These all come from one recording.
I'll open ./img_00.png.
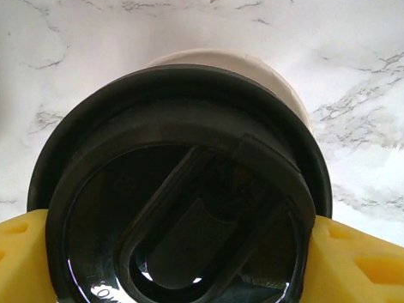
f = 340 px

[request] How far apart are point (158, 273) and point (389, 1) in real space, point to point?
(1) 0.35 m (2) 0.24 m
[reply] (2)
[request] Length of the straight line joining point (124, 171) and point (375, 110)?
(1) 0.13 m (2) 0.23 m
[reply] (2)
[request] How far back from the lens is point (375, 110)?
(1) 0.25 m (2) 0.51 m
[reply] (1)
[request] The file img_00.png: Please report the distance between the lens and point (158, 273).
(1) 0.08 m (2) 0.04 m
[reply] (1)
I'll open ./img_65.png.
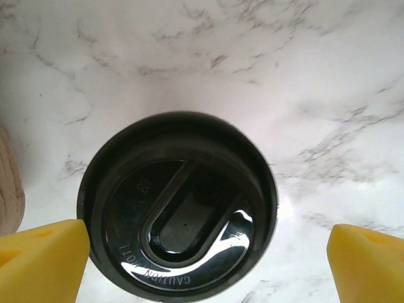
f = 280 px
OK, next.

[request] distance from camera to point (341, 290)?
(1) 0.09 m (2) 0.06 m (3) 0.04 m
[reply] (1)
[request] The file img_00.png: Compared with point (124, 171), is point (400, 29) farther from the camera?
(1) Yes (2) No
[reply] (1)
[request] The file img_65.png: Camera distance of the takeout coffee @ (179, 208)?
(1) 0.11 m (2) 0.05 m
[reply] (1)
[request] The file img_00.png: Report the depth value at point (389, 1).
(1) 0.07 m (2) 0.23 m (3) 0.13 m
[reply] (2)
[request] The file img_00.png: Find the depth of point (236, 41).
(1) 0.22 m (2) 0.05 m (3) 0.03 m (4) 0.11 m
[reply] (1)
